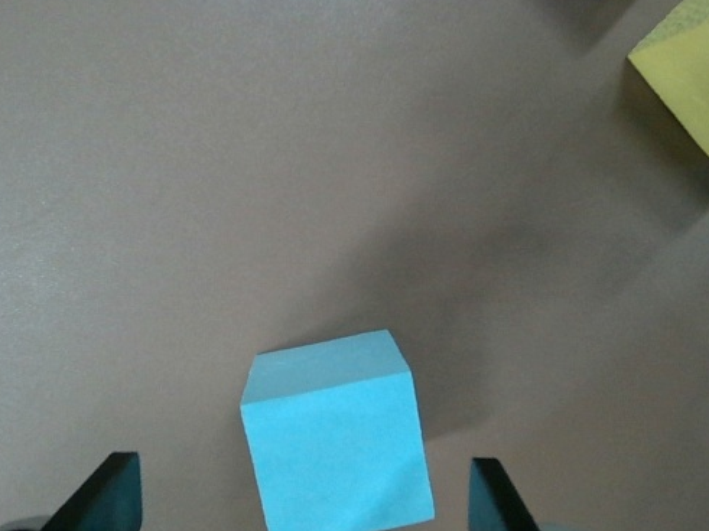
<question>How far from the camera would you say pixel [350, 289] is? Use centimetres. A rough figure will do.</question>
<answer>About 25 centimetres.</answer>
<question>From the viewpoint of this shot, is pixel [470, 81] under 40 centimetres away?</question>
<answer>Yes.</answer>
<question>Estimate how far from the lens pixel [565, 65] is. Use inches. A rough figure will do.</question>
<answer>About 10 inches.</answer>
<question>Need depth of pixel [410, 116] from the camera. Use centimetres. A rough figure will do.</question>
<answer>About 24 centimetres.</answer>
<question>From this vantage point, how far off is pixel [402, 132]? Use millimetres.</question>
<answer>About 242 millimetres.</answer>
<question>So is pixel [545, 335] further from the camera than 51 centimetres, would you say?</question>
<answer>No.</answer>
